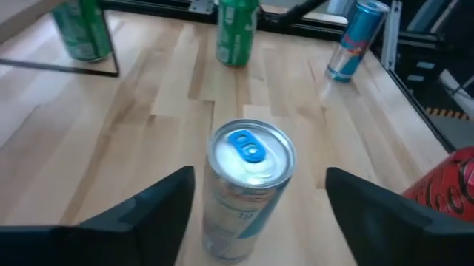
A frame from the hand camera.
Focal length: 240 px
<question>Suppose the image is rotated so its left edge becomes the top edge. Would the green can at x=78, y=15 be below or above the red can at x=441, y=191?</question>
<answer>Above</answer>
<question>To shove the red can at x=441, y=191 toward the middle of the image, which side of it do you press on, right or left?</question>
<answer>Right</answer>
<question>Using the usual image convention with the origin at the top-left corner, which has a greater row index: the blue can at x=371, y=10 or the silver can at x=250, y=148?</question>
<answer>The silver can</answer>
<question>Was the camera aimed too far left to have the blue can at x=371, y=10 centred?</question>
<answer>Yes</answer>
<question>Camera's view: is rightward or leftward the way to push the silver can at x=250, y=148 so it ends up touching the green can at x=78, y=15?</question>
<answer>Leftward</answer>
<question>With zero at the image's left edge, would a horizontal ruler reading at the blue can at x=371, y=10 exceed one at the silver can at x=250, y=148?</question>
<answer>Yes</answer>
